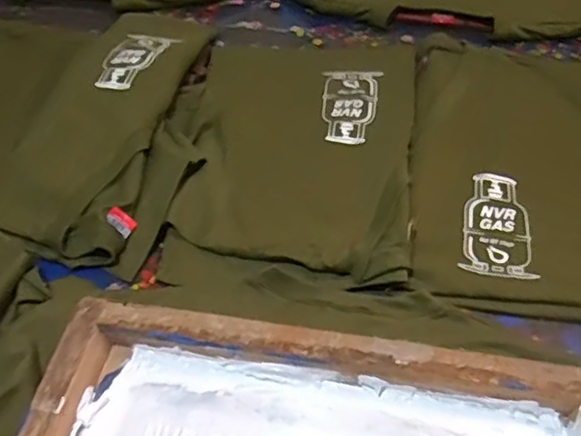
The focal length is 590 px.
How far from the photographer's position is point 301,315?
0.54 metres

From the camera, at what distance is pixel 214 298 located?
0.56 m

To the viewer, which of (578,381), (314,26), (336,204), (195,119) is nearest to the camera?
(578,381)

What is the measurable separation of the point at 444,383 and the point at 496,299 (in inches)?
5.15

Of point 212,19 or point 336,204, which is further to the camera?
point 212,19

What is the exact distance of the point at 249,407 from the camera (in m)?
0.49

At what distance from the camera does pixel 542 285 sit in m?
0.55

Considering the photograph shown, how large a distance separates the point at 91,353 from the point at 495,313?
1.169 feet

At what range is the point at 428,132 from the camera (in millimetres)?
649

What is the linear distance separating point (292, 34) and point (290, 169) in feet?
0.86

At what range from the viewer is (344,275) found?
0.56 m

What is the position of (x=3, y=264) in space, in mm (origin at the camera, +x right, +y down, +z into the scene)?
(-271, 44, 570)

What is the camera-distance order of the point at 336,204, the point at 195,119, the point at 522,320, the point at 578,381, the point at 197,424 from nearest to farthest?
the point at 578,381
the point at 197,424
the point at 522,320
the point at 336,204
the point at 195,119

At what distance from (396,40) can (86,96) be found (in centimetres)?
39.7

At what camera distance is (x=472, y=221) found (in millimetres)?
591

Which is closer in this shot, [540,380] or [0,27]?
[540,380]

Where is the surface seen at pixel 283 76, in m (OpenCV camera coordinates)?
(-0.009, -0.174, 0.733)

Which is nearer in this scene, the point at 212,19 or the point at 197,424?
the point at 197,424

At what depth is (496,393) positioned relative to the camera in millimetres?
439

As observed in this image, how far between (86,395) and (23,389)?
0.05 metres

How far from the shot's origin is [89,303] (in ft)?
1.66

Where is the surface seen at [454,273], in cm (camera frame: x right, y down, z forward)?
(15.6, 5.3, 55.9)

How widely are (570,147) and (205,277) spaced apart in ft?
1.34
